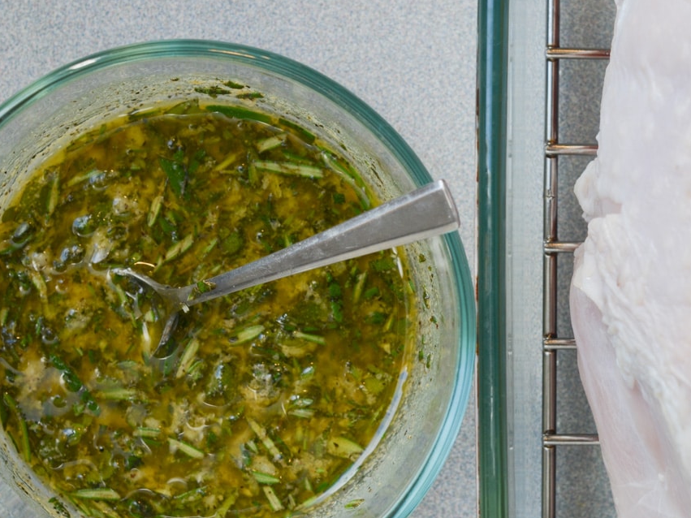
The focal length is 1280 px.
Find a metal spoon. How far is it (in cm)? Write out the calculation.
Position in the image: (320, 247)
Edge pixels: (162, 300), (451, 203)
Span in pixels = sqrt((451 - 162)^2 + (300 - 203)^2) = 305 px
Actual span: about 8.9 cm
Distance from the camera = focal length * actual span / span in pixels = 1280 * 8.9 / 305 = 37.4 cm
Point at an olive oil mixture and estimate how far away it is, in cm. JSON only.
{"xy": [220, 357], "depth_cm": 41.5}
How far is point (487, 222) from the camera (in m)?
0.381
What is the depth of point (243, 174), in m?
0.417
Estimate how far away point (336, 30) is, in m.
0.456
